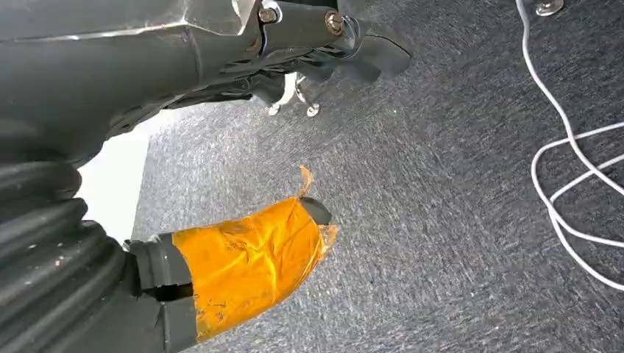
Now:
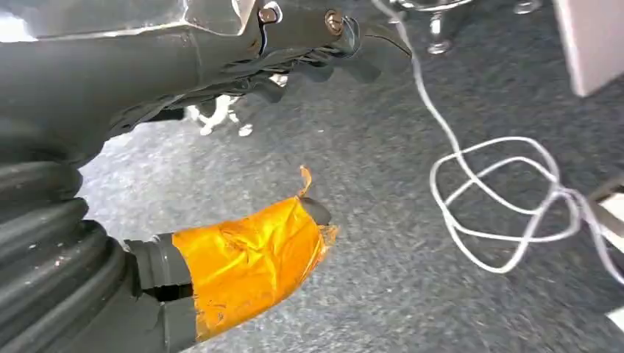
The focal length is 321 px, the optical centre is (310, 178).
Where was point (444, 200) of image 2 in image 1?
[548, 195]
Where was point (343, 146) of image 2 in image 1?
[420, 128]
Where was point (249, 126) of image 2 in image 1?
[316, 107]
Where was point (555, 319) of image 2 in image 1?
out of view
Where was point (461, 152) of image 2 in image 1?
[575, 137]
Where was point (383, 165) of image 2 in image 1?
[468, 151]
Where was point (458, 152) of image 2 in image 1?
[570, 137]
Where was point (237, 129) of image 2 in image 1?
[305, 109]
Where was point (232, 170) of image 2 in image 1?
[298, 152]
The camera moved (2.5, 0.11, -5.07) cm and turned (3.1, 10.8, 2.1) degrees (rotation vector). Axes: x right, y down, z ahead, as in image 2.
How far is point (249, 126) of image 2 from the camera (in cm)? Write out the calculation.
Same point in image 1: (316, 107)
Lens distortion: small
Without the rotation = (316, 107) rotated by (-3.1, -10.8, -2.1) degrees = (253, 125)
Shift in x = 253 - 249 = 4 px, too small to triangulate
Depth ~ 108.8 cm
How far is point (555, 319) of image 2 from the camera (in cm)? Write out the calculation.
Same point in image 1: out of view, so can't triangulate
Depth ~ 50.0 cm
